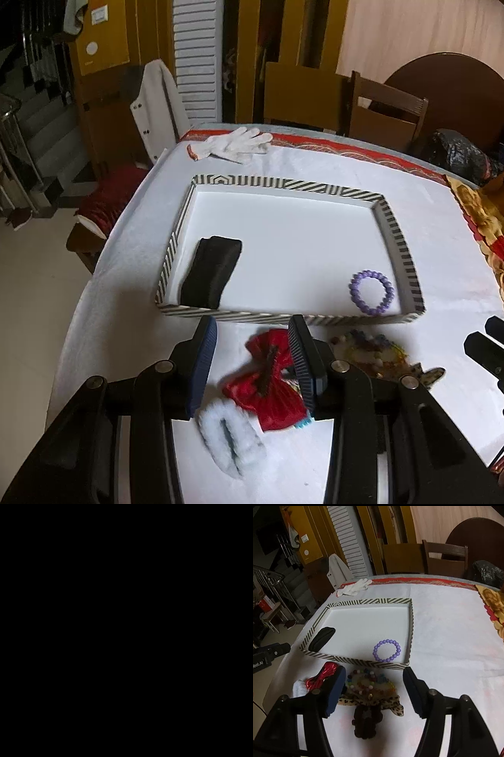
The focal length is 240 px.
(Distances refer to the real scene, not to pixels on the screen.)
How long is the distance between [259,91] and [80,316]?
3.533 ft

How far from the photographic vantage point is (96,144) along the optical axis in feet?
2.710

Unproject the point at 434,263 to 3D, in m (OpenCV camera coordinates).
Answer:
(0.326, 0.017, 0.335)

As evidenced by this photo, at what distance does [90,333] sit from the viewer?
0.240 m

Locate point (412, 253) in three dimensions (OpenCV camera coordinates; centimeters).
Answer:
(27.7, 0.0, 34.5)

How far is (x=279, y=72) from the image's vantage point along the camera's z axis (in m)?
0.773

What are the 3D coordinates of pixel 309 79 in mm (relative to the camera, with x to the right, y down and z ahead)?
(234, -717, 773)

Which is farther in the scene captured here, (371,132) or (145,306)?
(371,132)

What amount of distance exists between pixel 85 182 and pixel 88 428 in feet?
7.237

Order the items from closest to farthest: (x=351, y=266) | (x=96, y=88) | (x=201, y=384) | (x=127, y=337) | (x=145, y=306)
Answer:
(x=201, y=384)
(x=127, y=337)
(x=145, y=306)
(x=351, y=266)
(x=96, y=88)

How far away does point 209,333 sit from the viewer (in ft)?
0.342

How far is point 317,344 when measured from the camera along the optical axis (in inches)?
3.57

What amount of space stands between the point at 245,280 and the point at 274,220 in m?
0.115

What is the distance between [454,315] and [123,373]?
48.2cm

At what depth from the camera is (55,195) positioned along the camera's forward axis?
1.483 m

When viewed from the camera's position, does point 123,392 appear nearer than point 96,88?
Yes

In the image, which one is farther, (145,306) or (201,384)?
(145,306)

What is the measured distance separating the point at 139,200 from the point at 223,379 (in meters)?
0.332

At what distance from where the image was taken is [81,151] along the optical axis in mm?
1777

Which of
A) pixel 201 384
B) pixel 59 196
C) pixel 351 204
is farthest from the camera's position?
pixel 59 196

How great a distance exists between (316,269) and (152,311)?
22.0 centimetres

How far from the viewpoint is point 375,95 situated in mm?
723

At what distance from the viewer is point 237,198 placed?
0.386 metres
